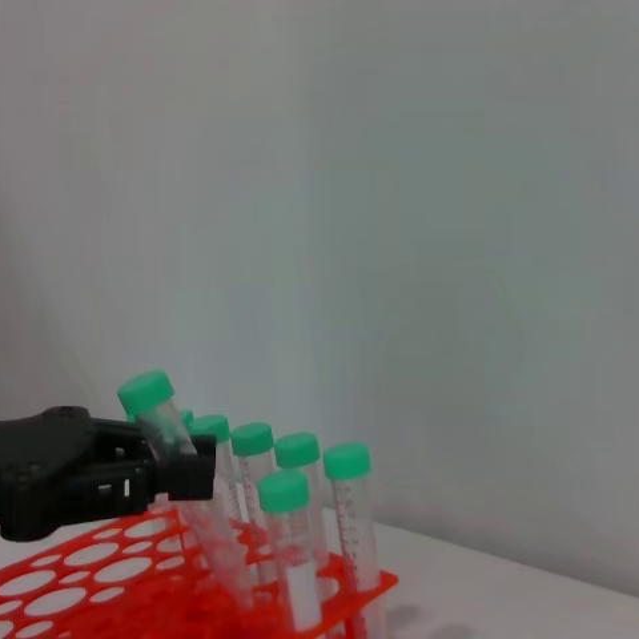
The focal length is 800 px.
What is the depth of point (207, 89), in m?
0.605
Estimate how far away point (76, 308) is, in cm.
80.8
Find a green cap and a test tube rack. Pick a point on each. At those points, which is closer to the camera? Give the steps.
Green cap: at (282, 491), depth ≈ 34.0 cm
Test tube rack: at (137, 591), depth ≈ 43.0 cm
Comparison: 34.0 < 43.0
Answer: green cap
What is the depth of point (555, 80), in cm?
42.6
